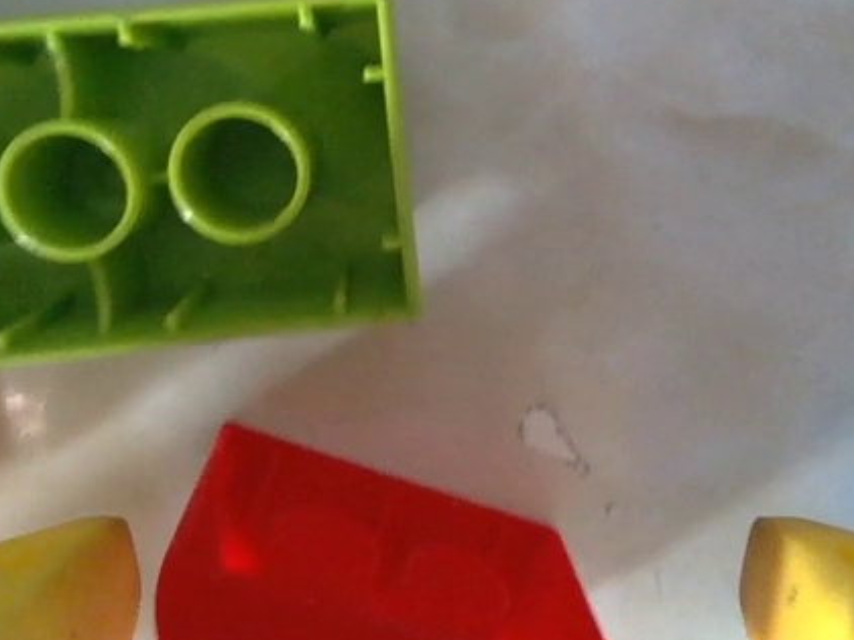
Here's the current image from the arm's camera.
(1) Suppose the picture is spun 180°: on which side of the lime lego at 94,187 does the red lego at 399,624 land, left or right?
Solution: Left.
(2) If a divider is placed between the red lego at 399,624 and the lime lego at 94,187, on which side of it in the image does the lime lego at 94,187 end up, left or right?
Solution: Left.
